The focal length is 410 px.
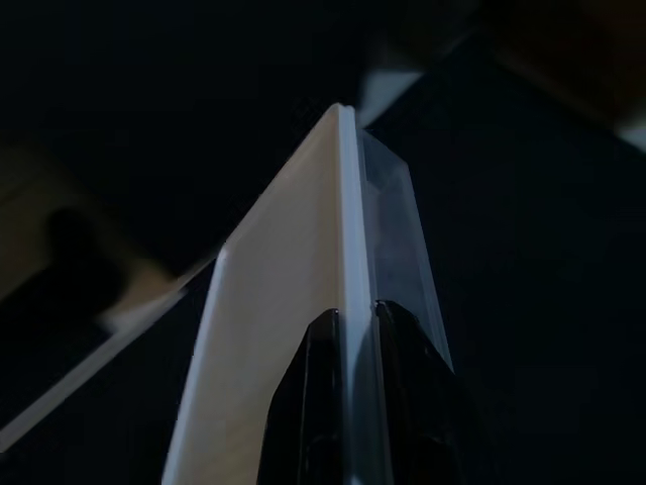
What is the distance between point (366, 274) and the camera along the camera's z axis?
11.7cm

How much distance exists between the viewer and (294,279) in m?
0.174

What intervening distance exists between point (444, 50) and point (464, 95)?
11.4 centimetres

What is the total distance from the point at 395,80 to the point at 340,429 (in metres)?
0.961

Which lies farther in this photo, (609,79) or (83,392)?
(609,79)

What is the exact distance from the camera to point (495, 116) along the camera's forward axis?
0.907m

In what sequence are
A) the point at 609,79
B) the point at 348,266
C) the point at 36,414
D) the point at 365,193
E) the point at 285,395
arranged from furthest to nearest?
1. the point at 609,79
2. the point at 36,414
3. the point at 365,193
4. the point at 348,266
5. the point at 285,395

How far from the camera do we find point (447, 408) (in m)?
0.071

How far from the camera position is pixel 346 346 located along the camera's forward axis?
9.5cm

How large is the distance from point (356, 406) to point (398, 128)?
86.3cm

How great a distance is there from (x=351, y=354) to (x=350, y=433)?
0.017 metres

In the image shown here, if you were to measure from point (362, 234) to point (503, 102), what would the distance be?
934mm

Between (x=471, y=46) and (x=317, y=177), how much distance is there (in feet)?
3.139

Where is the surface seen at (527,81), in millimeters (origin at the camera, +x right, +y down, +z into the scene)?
(459, -347, 909)

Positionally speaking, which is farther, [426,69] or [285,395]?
[426,69]

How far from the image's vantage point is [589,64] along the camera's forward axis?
835 mm

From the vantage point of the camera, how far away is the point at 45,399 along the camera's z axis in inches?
26.05

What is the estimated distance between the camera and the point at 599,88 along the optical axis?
0.852 m

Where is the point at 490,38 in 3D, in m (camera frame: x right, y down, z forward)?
(0.384, -0.451, 0.928)

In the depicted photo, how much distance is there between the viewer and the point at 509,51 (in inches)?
35.95

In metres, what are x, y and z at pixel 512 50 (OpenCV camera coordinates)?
(0.425, -0.417, 0.909)

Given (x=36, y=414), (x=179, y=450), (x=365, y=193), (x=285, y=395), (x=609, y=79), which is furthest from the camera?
(x=609, y=79)

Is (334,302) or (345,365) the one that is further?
(334,302)
